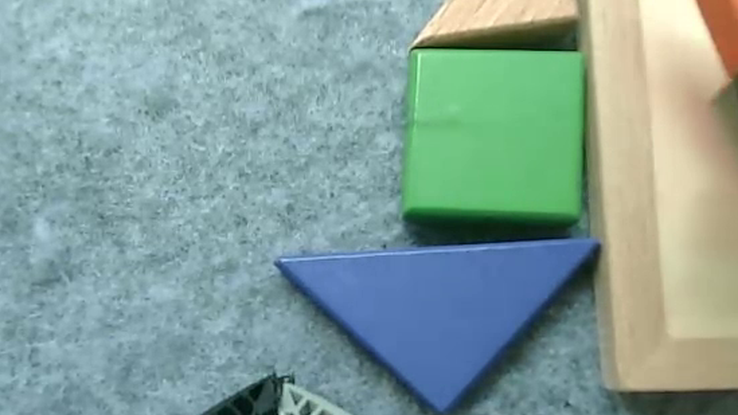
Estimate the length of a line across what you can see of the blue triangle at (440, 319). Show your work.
Actual span ≈ 3.1 cm
Endpoints: (436, 248), (447, 410)
Apparent span = √((447 − 436)² + (410 − 248)²) = 162 px
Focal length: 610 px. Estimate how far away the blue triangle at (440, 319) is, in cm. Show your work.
Distance from the camera = focal length × actual span / apparent span = 610 × 3.1 / 162 = 11.7 cm
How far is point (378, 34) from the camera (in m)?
0.130
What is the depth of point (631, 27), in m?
0.116
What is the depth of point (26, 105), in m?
0.134
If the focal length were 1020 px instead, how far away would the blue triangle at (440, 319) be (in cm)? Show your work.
Distance from the camera = focal length × actual span / apparent span = 1020 × 3.1 / 162 = 19.5 cm
